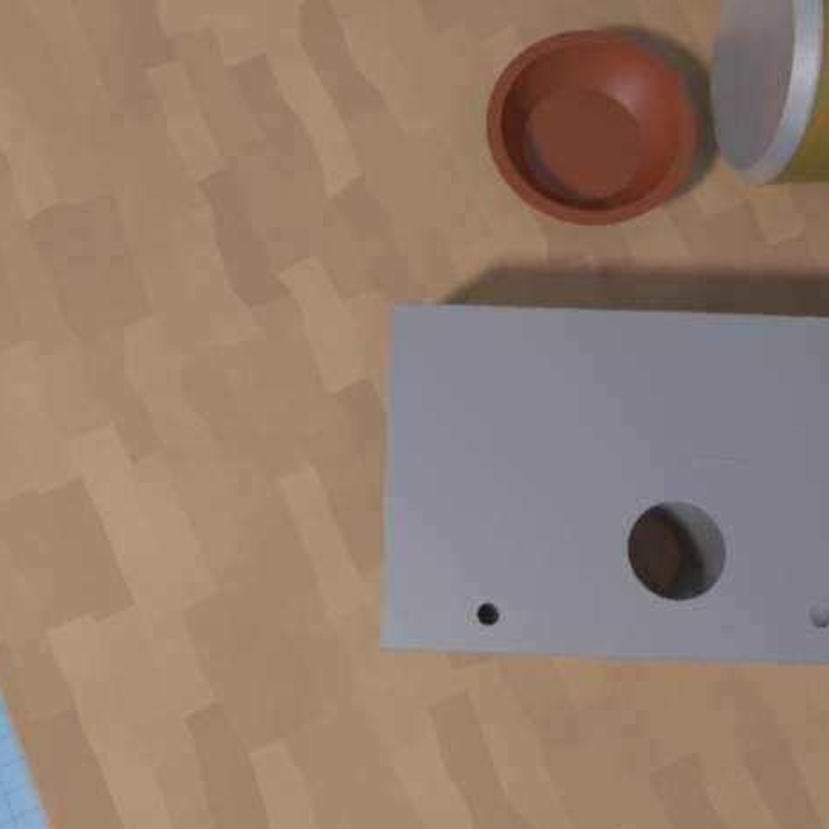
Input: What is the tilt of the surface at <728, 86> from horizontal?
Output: about 90 degrees
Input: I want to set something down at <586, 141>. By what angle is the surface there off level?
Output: about 0 degrees
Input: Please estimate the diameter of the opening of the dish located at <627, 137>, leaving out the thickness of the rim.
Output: about 2 inches
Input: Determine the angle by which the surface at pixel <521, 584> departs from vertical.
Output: about 90 degrees
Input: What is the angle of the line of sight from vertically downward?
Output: about 11 degrees
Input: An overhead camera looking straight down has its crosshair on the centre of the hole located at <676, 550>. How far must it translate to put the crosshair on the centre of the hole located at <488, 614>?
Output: about 2 inches
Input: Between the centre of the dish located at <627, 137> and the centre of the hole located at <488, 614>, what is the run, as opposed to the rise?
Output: about 6 inches
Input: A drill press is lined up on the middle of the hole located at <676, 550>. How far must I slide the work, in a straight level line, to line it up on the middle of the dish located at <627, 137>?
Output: about 5 inches
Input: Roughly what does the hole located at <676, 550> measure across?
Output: about 1 inch
